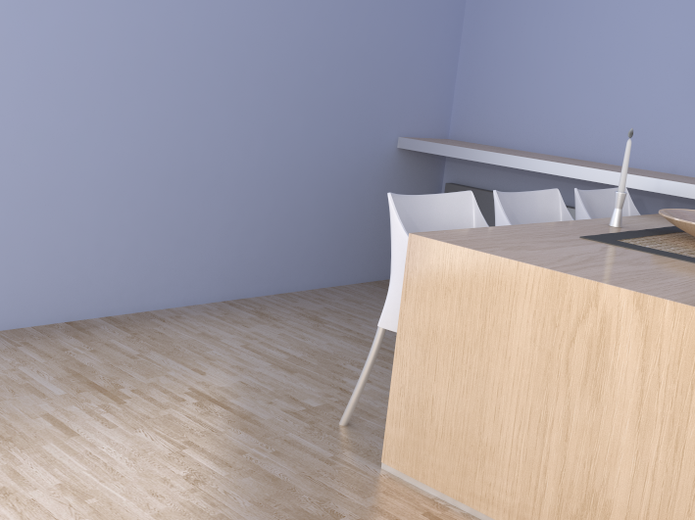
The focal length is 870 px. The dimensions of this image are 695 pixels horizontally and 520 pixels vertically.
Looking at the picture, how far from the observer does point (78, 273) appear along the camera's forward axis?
3665 mm

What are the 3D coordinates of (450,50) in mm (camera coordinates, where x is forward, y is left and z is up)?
(5080, -604, 1231)

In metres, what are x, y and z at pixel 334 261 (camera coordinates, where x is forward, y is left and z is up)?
(4.77, 0.07, -0.01)

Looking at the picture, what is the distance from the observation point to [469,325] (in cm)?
234

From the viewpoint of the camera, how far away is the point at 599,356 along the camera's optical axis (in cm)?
207

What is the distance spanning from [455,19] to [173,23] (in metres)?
1.95

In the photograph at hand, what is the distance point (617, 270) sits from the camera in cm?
223

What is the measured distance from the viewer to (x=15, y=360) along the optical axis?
316 centimetres

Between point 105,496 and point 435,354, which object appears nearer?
point 105,496

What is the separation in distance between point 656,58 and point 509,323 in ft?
8.62

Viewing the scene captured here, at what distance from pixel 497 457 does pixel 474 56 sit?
3275 millimetres

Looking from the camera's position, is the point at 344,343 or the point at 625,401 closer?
the point at 625,401

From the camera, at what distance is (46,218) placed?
3.51 metres

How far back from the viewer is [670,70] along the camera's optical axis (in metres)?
4.27

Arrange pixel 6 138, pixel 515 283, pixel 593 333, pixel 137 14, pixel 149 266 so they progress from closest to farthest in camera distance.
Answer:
pixel 593 333 < pixel 515 283 < pixel 6 138 < pixel 137 14 < pixel 149 266

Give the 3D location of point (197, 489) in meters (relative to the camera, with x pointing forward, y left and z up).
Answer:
(2.36, 0.40, -0.62)

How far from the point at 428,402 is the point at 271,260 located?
2.11 m

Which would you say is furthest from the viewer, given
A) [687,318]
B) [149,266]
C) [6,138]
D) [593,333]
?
[149,266]

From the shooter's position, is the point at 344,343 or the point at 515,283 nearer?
the point at 515,283

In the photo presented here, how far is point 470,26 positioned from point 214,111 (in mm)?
1858

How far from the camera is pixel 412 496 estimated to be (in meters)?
2.45

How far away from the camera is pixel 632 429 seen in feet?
6.65

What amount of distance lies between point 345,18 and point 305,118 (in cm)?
56
